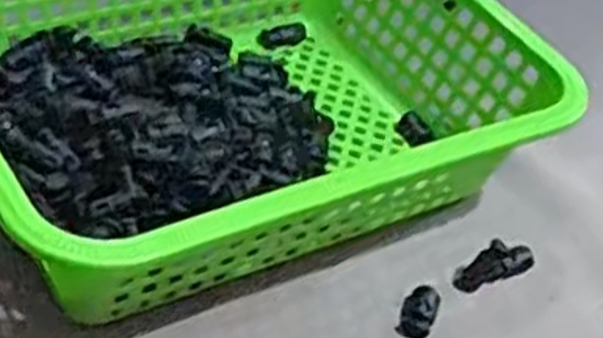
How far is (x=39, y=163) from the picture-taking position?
46.3 cm

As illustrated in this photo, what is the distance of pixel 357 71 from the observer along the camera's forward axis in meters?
0.62

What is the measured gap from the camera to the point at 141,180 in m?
0.46

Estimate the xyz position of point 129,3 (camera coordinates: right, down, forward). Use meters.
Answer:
(-0.096, -0.092, 0.560)

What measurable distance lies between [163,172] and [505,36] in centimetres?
20.0

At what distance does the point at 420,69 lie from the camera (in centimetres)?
58.4

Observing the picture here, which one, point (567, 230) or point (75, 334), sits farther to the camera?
point (567, 230)

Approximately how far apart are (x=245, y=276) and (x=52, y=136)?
0.11 metres

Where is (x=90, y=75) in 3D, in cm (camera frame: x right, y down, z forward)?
(-11.1, -4.9, 52.9)

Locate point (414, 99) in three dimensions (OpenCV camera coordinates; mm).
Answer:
(63, -39, 584)

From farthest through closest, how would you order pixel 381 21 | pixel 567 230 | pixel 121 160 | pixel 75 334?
pixel 381 21
pixel 567 230
pixel 121 160
pixel 75 334

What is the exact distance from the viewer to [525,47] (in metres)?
0.54

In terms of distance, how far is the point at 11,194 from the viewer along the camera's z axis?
389 mm

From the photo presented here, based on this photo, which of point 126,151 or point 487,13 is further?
point 487,13

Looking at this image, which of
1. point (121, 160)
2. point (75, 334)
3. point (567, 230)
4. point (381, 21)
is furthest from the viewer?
point (381, 21)

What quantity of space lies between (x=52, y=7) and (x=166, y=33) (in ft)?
0.24

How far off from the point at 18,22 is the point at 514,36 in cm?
26.0

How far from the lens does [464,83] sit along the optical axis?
1.846 ft

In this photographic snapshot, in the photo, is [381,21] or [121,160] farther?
[381,21]

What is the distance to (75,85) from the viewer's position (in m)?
0.52

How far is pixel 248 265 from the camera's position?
0.46 meters

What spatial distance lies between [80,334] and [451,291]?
18.2 cm

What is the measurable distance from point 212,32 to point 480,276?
0.688ft
